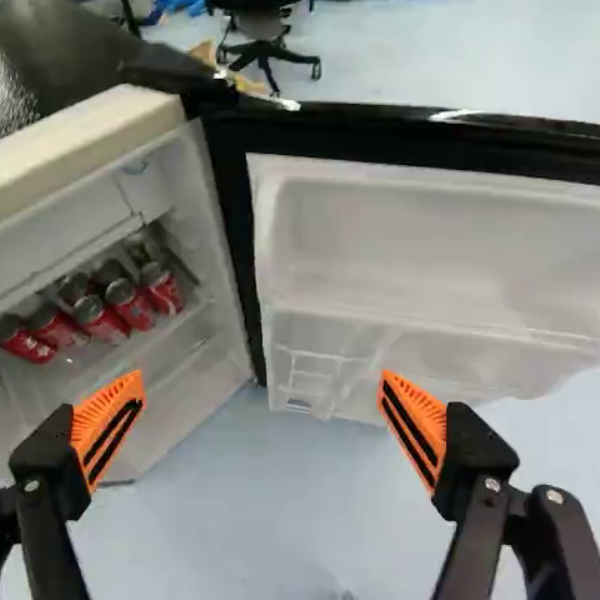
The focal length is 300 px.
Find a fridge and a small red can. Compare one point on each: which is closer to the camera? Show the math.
Fridge: pixel (459, 250), depth ~ 28.9 cm
Small red can: pixel (159, 281), depth ~ 50.4 cm
Compare the depths: 28.9 < 50.4
Answer: fridge
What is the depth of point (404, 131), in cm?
20.5
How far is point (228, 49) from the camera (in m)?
1.76
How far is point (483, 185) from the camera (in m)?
0.22
